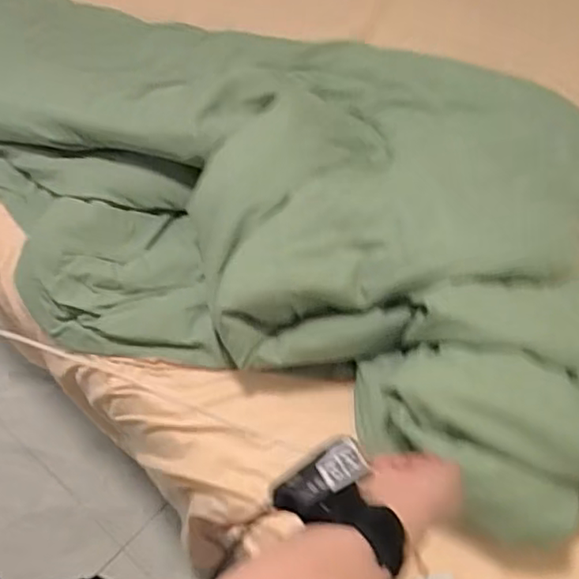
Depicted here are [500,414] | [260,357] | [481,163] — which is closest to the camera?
[500,414]

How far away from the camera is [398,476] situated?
1.674ft

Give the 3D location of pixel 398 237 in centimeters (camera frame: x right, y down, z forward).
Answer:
(14.2, -6.6, 81.6)

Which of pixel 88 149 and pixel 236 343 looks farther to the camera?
pixel 88 149

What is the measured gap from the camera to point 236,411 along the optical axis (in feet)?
2.95

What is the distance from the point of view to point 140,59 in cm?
116.6

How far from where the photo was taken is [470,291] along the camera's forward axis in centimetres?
77.0

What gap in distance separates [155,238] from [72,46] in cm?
41.8

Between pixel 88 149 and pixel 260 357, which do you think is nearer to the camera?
pixel 260 357

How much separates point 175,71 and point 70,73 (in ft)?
0.59

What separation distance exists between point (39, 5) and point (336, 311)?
866 mm

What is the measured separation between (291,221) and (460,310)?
26.4 cm

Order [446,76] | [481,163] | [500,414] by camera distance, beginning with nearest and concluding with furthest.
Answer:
[500,414] → [481,163] → [446,76]

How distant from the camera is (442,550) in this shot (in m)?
0.77

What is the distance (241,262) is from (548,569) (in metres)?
0.58

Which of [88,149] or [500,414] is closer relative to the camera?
[500,414]

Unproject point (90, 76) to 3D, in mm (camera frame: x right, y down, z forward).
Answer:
(-346, -367, 1118)

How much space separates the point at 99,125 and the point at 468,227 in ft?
1.93

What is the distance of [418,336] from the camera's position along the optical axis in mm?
792

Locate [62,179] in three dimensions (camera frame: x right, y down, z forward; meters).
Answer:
(-0.387, -0.185, 1.081)

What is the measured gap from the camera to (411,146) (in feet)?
3.50

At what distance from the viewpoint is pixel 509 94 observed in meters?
1.08

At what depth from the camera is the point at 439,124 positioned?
1.09m
